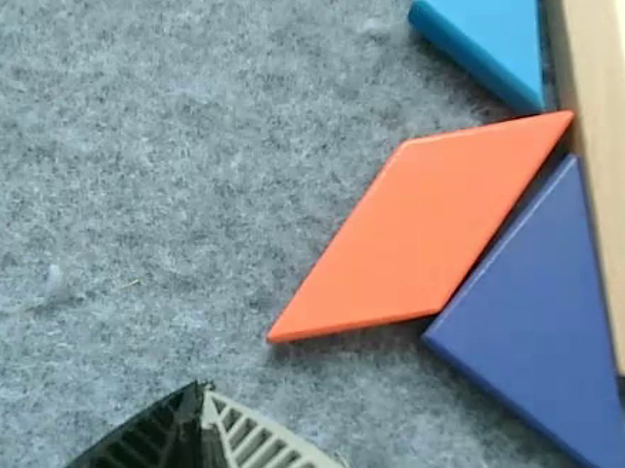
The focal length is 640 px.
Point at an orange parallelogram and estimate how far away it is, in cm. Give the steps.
Location: (423, 224)
Edges: (367, 190), (473, 263)
Apparent span = sqrt((473 - 367)^2 + (263 - 190)^2) = 129 px
Real span: about 2.5 cm
Distance from the camera = focal length * real span / apparent span = 640 * 2.5 / 129 = 12.4 cm
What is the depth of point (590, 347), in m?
0.120
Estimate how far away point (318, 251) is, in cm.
13.7
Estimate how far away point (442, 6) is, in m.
0.129
